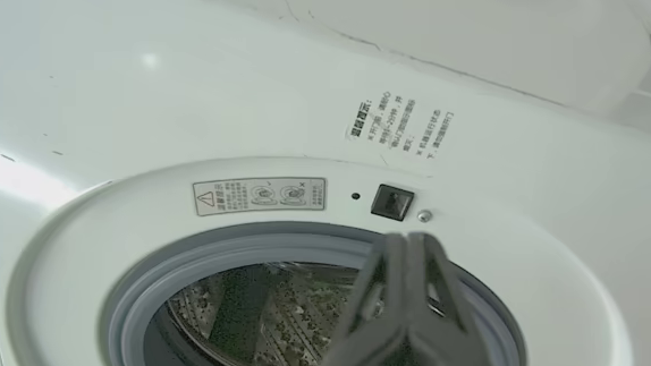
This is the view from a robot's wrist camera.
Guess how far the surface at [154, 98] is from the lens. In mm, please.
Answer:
293 millimetres
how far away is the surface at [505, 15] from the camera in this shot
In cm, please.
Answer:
36 centimetres
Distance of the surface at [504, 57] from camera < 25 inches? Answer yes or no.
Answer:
yes
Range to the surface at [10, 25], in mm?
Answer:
280 millimetres
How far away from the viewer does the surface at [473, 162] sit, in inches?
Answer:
11 inches
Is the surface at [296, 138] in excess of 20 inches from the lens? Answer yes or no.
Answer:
no
